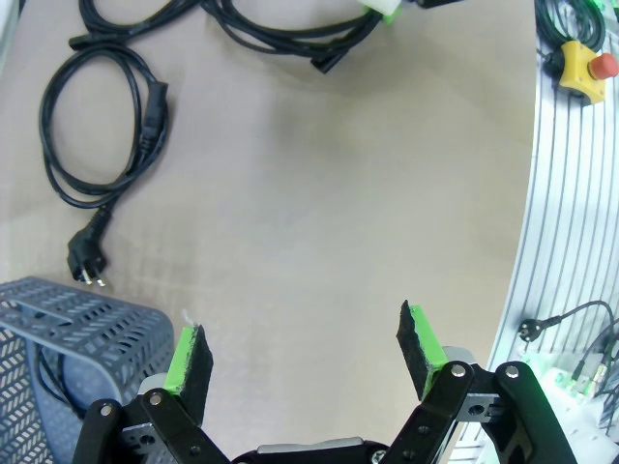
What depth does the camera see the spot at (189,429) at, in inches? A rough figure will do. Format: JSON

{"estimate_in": 3}

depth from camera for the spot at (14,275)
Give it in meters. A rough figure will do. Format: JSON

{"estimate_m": 0.30}

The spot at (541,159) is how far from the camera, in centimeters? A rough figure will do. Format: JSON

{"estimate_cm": 43}

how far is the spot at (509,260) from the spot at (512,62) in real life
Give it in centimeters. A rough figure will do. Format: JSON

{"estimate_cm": 19}

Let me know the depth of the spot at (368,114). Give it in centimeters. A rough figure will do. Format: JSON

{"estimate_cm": 28}

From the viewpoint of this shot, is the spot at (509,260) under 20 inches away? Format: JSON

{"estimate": true}

